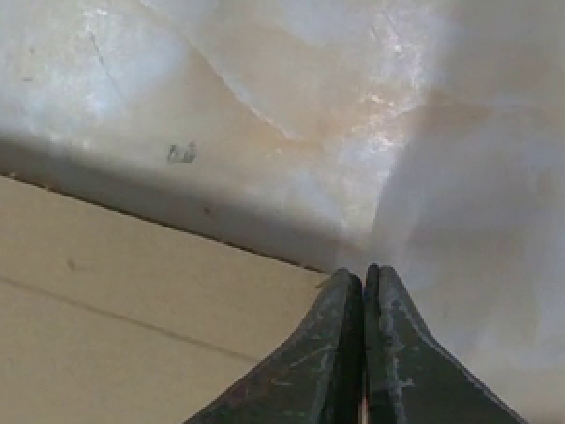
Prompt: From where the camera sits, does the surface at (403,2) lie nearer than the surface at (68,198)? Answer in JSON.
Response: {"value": true}

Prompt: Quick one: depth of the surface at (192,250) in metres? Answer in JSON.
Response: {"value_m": 0.169}

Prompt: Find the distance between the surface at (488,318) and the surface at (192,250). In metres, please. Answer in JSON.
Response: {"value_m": 0.060}

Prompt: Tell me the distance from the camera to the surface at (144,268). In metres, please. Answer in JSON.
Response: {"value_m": 0.173}

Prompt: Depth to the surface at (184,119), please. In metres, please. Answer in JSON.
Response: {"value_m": 0.164}

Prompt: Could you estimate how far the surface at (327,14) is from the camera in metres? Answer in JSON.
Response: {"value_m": 0.147}

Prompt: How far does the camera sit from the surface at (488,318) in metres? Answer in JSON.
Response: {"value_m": 0.160}

